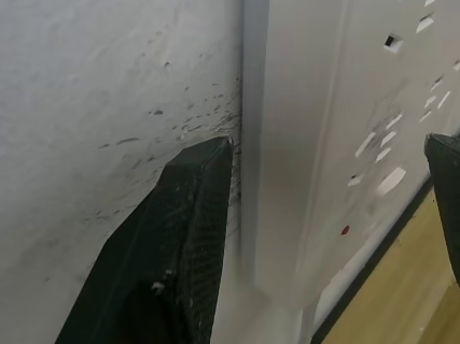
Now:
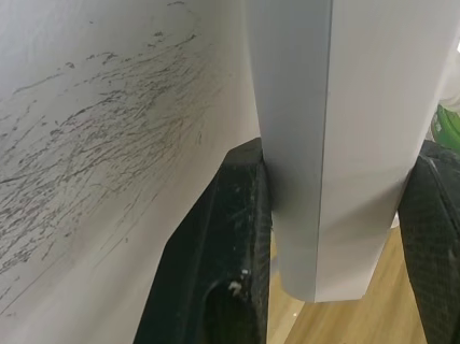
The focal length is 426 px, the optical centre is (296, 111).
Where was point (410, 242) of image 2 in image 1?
on the gripper
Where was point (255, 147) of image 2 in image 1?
on the gripper
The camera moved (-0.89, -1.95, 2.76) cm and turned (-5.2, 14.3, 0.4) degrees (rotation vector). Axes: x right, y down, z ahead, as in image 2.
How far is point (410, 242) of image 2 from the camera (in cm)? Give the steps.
In image 1: it moves with the camera, so can't triangulate
Depth by eye ≈ 7.9 cm
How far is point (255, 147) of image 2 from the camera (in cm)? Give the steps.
In image 1: it moves with the camera, so can't triangulate
Depth by eye ≈ 8.6 cm
